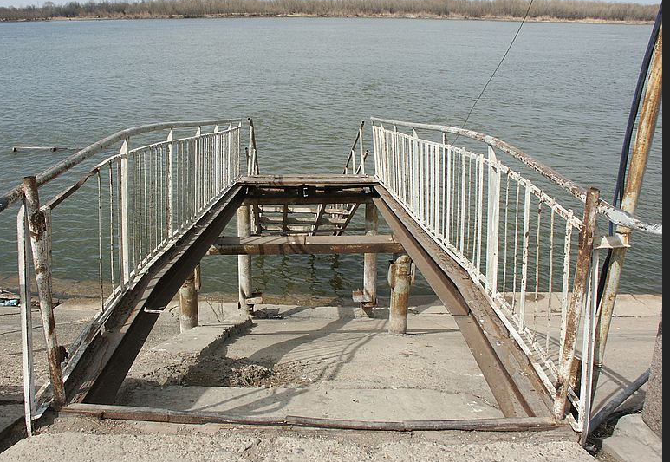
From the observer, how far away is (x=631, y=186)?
3.81 metres

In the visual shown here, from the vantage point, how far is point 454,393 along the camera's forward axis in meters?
4.98

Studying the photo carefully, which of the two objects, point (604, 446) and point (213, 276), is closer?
point (604, 446)

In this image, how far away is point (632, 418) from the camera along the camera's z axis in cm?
332

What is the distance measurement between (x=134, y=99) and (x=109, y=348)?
96.5 ft

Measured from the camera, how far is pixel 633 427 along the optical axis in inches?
127

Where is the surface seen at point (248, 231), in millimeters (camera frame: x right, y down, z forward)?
(-1692, 15, 12159)

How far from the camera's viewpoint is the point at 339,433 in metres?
3.05

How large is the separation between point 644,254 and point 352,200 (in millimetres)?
8616

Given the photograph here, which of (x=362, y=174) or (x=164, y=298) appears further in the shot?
(x=362, y=174)

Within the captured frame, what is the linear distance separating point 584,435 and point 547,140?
21.5 metres

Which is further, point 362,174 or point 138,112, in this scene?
point 138,112

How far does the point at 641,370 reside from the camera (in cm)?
647

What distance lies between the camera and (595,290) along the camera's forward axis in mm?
3072

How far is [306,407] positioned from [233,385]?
1.98 metres

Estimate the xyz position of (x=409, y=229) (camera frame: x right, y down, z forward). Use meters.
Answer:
(0.83, -0.02, 6.91)

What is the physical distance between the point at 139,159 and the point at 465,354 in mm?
4685

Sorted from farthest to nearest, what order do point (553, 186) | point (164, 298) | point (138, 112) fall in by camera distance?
point (138, 112), point (553, 186), point (164, 298)

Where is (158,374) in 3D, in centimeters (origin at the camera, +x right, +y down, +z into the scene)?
(-171, 138, 605)

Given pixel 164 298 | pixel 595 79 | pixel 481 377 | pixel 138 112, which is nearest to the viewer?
pixel 164 298

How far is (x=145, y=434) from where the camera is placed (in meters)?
3.01

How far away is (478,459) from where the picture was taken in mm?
2853

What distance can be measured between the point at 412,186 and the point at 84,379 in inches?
187
